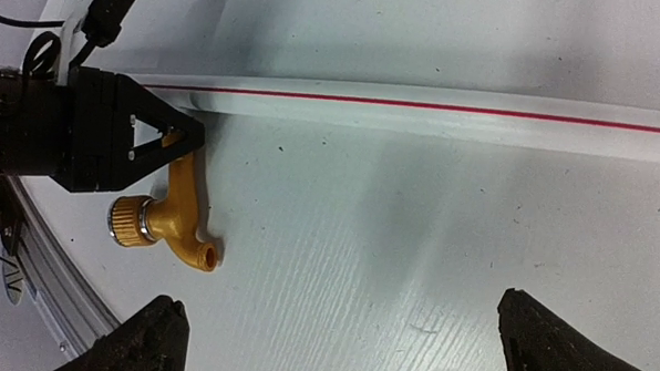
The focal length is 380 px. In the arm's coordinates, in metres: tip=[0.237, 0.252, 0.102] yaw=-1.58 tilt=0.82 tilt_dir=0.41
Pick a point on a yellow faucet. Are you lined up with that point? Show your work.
Yellow faucet: at (142, 219)
Going straight down, the gripper lands at: (425, 274)
Offset right in the picture ≈ -0.186 m
Offset up in the picture ≈ 0.027 m
Picture right, in the arm's axes = (cos(yaw), sin(yaw)) = (cos(-1.58), sin(-1.58)) = (-0.009, -1.000)
Picture up, in the arm's axes = (-sin(yaw), cos(yaw)) = (1.000, -0.009)
Move = offset right × picture right + offset up × picture up = -0.186 × (-0.009, -1.000) + 0.027 × (1.000, -0.009) = (0.029, 0.186) m
Goal = tip + move = (0.237, 0.252) + (0.029, 0.186) = (0.266, 0.438) m
Distance to move = √(0.029² + 0.186²) = 0.188 m
Lined up (within 0.02 m)? 0.188 ≥ 0.02, so no
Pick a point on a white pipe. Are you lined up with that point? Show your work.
White pipe: at (543, 123)
Going straight down, the gripper lands at: (425, 274)
Offset right in the picture ≈ 0.066 m
Offset up in the picture ≈ 0.073 m
Picture right, in the arm's axes = (cos(yaw), sin(yaw)) = (cos(-1.58), sin(-1.58)) = (-0.009, -1.000)
Picture up, in the arm's axes = (-sin(yaw), cos(yaw)) = (1.000, -0.009)
Move = offset right × picture right + offset up × picture up = 0.066 × (-0.009, -1.000) + 0.073 × (1.000, -0.009) = (0.072, -0.067) m
Goal = tip + move = (0.237, 0.252) + (0.072, -0.067) = (0.309, 0.185) m
Distance to move = √(0.072² + (-0.067)²) = 0.098 m
Lined up (within 0.02 m)? 0.098 ≥ 0.02, so no
